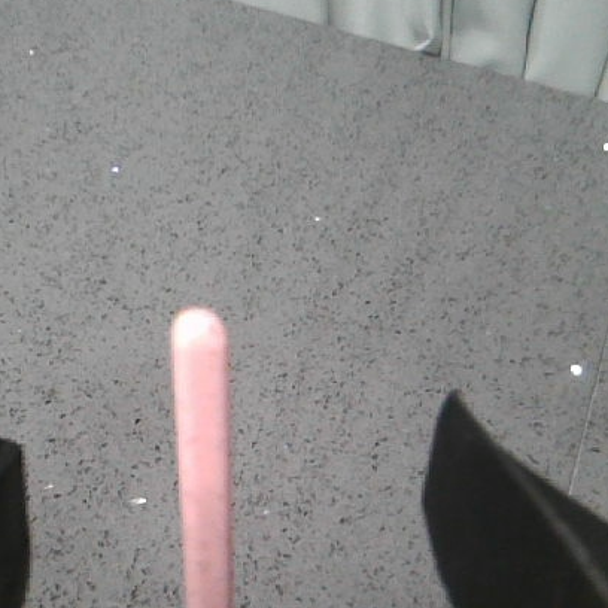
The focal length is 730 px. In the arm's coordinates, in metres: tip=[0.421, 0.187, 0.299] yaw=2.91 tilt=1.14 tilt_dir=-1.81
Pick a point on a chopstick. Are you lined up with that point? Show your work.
Chopstick: at (198, 462)
Going straight down, the gripper lands at: (225, 483)
Gap right in the image ≈ -0.003 m
Gap up in the image ≈ -0.004 m
Image right, in the arm's axes = (cos(yaw), sin(yaw)) = (cos(2.91), sin(2.91)) = (-0.973, 0.230)
Image up, in the arm's axes = (-sin(yaw), cos(yaw)) = (-0.230, -0.973)
Move = gap right × image right + gap up × image up = -0.003 × (-0.973, 0.230) + (-0.004) × (-0.230, -0.973) = (0.004, 0.003) m
Goal = tip + move = (0.421, 0.187) + (0.004, 0.003) = (0.425, 0.190) m
Distance to move = √(0.004² + 0.003²) = 0.005 m
Lined up (within 0.02 m)? 0.005 < 0.02, so yes
